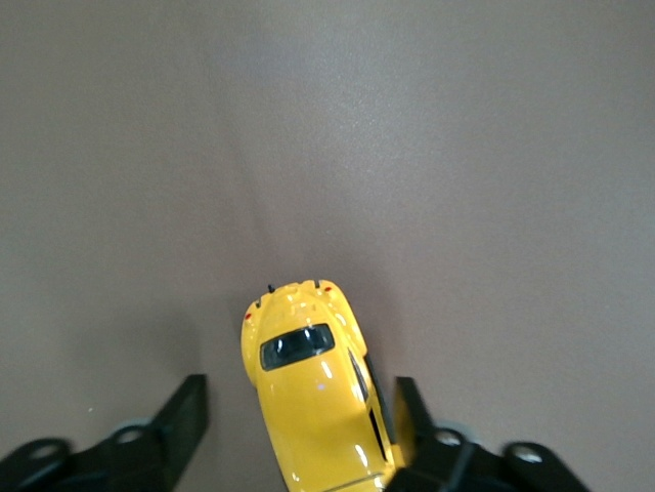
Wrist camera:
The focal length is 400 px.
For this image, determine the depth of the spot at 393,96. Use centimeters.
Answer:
17.4
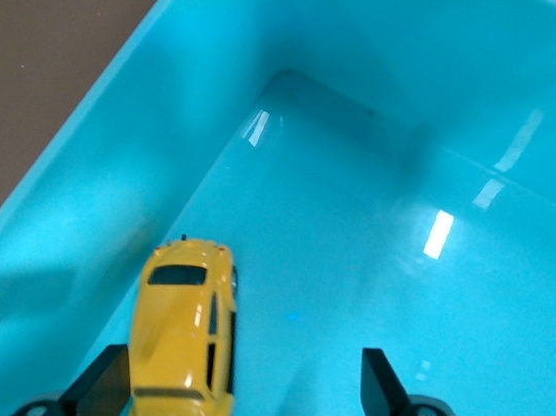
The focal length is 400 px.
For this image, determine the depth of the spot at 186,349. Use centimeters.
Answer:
16.7
